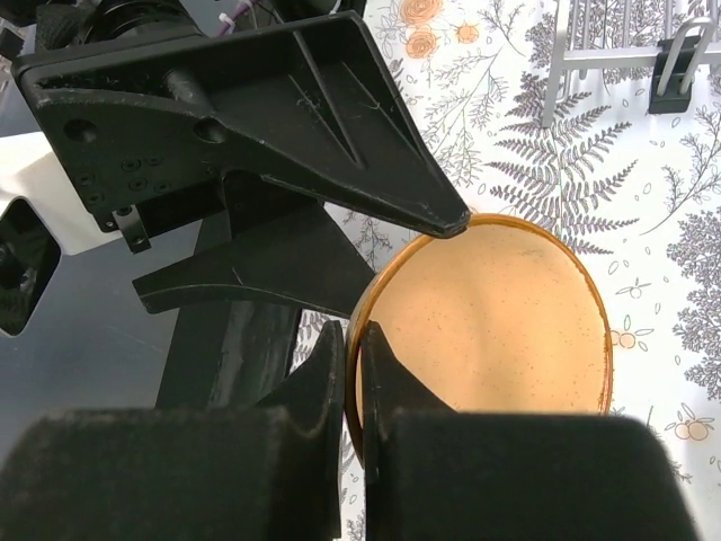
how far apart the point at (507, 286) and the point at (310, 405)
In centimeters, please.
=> 11.0 centimeters
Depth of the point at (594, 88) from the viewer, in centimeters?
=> 32.3 centimeters
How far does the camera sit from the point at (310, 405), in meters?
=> 0.079 meters
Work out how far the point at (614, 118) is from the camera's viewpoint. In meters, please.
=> 0.313 meters
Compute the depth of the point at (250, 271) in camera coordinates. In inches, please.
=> 8.0 inches
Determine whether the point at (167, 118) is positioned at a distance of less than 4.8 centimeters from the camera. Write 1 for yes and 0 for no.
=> 0
